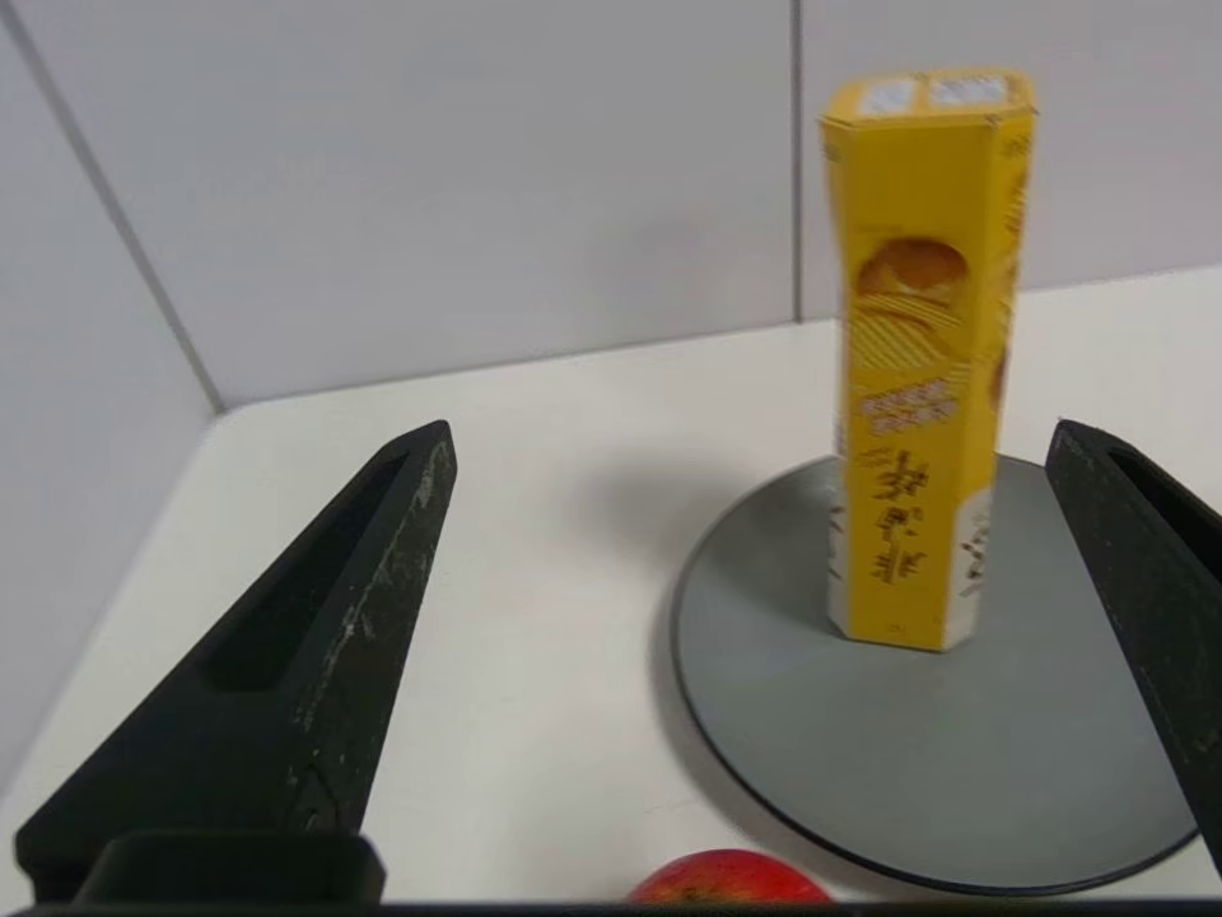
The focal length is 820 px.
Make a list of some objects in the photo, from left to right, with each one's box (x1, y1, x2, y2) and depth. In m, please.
1. red apple: [629, 849, 830, 903]; 0.217 m
2. gray plate: [673, 458, 1195, 894]; 0.302 m
3. yellow box: [821, 70, 1035, 651]; 0.220 m

